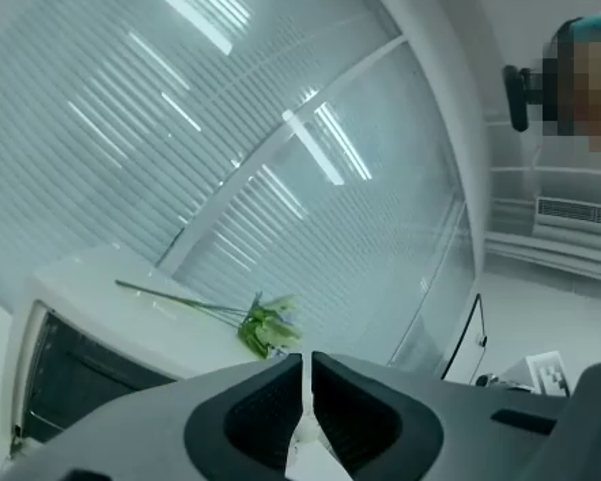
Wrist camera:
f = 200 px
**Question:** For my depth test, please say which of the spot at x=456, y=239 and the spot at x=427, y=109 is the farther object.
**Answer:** The spot at x=456, y=239

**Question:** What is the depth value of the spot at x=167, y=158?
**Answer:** 363 mm

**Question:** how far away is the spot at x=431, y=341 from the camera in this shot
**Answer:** 1240 mm

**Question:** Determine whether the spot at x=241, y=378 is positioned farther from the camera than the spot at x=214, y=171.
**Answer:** No

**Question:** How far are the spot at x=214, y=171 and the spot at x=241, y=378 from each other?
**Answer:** 435 mm

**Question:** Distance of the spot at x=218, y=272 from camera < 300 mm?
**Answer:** No

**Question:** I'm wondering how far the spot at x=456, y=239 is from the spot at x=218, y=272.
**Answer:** 1480 mm

